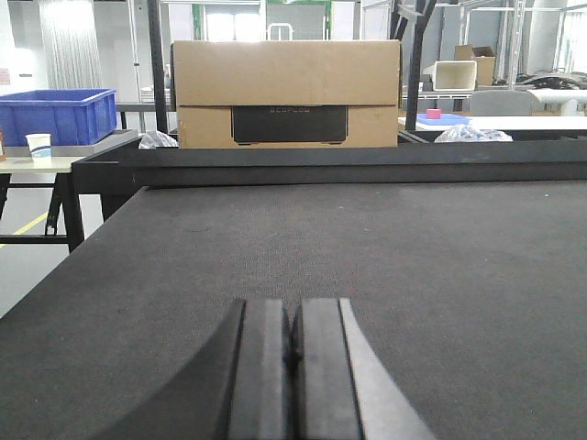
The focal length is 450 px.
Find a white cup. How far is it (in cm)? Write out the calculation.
Pixel: (38, 145)
Edges: (38, 133), (39, 158)
Size in the image = √((39 - 38)² + (158 - 133)²) = 25 px
Real size ≈ 6.8 cm
Distance = focal length × real size / size in the image = 450 × 6.8 / 25 = 122.4 cm
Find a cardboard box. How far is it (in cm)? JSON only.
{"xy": [286, 92], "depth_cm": 104.9}
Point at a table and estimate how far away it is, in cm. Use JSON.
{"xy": [413, 257], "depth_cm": 57.5}
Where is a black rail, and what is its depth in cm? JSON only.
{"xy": [321, 165], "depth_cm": 92.4}
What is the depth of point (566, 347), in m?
0.386
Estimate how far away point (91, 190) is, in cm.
90.8
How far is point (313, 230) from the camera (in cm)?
67.4
